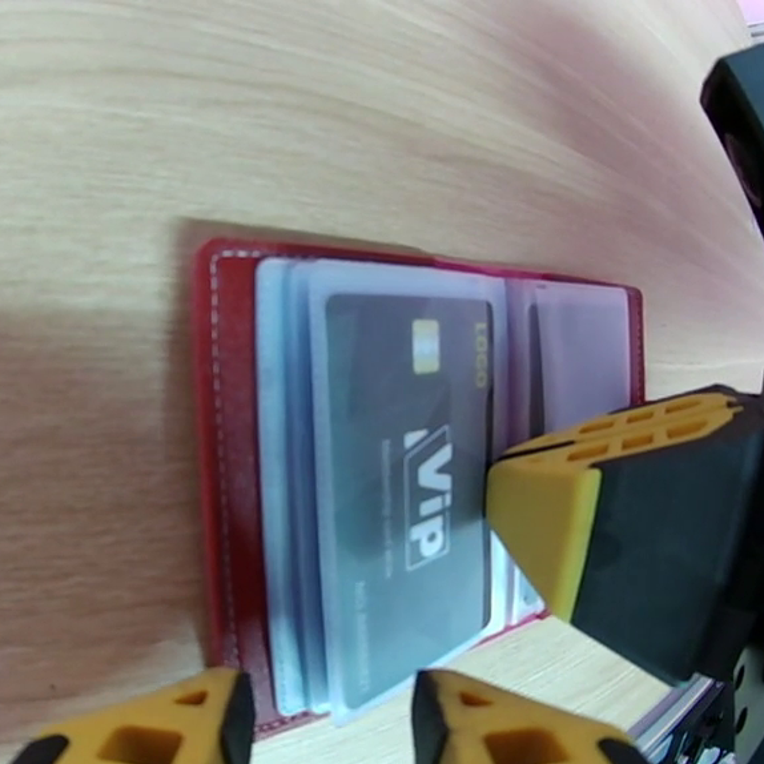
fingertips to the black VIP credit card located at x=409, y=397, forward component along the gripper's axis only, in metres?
0.046 m
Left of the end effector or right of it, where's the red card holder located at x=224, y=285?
Left
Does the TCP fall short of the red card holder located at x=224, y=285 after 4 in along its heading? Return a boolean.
False
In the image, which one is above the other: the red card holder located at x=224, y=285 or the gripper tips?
The red card holder located at x=224, y=285
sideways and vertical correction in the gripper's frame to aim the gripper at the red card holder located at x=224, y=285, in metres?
Left: 0.021 m, up: 0.060 m
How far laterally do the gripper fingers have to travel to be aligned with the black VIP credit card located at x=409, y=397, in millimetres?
Right: 15 mm
